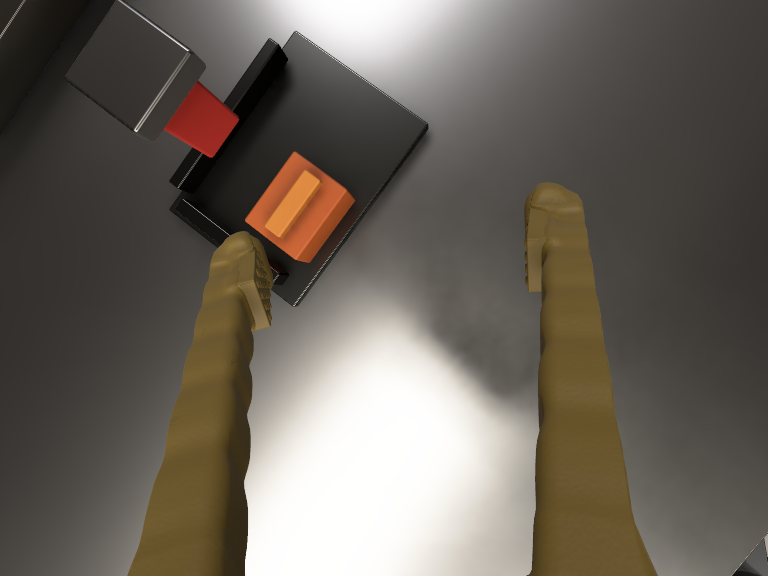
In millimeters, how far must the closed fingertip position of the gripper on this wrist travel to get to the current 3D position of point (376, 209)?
239

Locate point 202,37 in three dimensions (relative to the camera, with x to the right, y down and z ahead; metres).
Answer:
(-0.172, -0.237, 0.426)

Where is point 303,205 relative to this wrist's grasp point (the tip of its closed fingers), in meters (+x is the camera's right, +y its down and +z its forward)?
(-0.066, -0.045, 0.181)

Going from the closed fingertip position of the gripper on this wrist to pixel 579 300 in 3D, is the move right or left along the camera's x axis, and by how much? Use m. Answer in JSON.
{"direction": "right", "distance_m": 0.040}

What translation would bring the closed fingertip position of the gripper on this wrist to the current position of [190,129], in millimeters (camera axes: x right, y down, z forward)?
(-99, -59, 51)

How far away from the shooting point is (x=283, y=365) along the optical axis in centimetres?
41.4

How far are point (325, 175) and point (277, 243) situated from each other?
66 millimetres

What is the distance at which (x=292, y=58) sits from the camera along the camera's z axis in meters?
0.40

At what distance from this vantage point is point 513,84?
39.3cm

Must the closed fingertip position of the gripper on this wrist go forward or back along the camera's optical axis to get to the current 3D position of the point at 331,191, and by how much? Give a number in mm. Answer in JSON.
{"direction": "forward", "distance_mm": 185}

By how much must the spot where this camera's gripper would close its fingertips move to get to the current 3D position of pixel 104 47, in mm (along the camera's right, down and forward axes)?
(-120, -81, 16)

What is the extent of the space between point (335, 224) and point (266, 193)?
0.06 metres

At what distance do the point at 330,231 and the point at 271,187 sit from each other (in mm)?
61

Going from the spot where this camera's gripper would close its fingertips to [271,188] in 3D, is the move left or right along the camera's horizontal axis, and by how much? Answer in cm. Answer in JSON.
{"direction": "left", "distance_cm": 9.4}

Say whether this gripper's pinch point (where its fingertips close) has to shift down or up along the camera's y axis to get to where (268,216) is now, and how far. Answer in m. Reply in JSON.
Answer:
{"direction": "up", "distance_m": 0.038}

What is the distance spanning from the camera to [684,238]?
0.38 m

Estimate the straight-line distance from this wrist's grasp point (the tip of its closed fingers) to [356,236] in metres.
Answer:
0.24

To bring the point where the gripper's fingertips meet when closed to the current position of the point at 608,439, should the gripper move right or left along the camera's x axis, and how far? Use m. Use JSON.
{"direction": "right", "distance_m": 0.030}

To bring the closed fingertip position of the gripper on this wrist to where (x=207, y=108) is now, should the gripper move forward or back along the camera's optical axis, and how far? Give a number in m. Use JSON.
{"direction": "forward", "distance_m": 0.052}

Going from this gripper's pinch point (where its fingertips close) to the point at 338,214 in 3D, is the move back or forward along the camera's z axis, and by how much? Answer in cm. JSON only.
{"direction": "forward", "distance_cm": 20.6}
